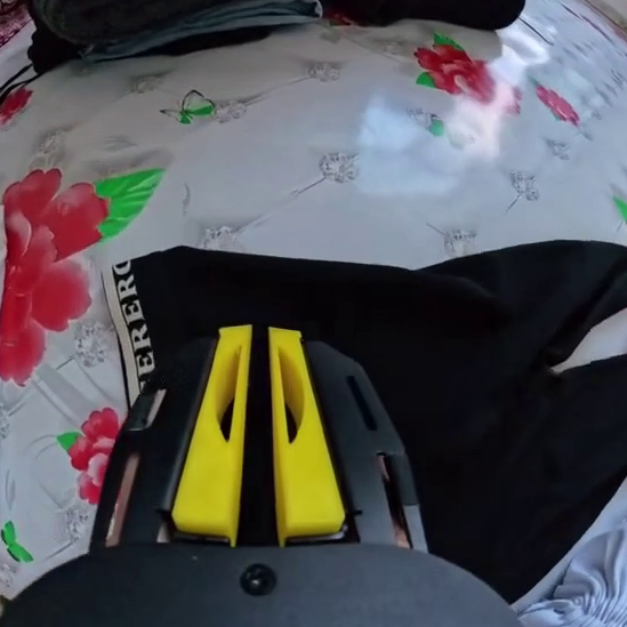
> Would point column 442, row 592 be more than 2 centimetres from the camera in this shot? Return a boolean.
True
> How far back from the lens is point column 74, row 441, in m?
Its depth is about 0.197 metres.
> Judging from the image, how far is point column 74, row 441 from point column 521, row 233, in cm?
Just about 45.5 centimetres.
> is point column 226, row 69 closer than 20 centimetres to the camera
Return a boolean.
False
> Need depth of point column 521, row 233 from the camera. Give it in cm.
Estimated at 29.5 centimetres.
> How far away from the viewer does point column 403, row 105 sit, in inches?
About 12.8 inches from the camera.
